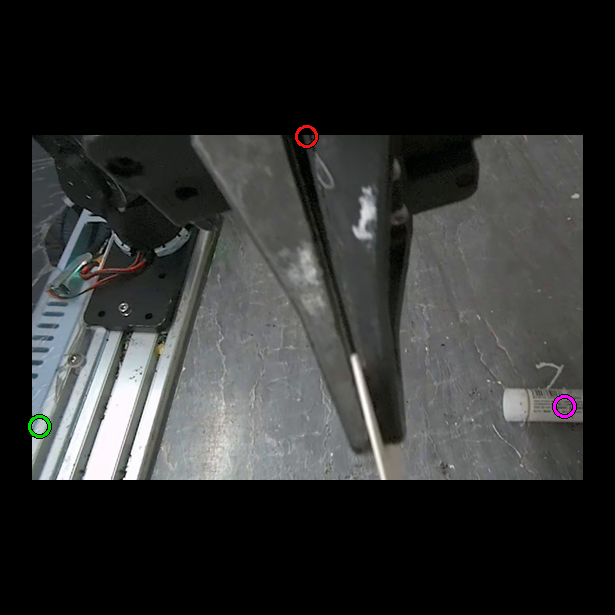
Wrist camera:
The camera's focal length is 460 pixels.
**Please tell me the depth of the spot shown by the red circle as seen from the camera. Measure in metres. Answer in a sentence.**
Judging by eye, the spot shown by the red circle is 0.111 m from the camera.

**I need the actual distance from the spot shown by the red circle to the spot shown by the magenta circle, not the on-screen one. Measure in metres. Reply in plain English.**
Straight-line distance, the spot shown by the red circle to the spot shown by the magenta circle: 0.321 m.

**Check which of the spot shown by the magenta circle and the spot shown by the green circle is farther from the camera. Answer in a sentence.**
Of the spot shown by the magenta circle and the spot shown by the green circle, the more distant from the viewpoint is the spot shown by the green circle.

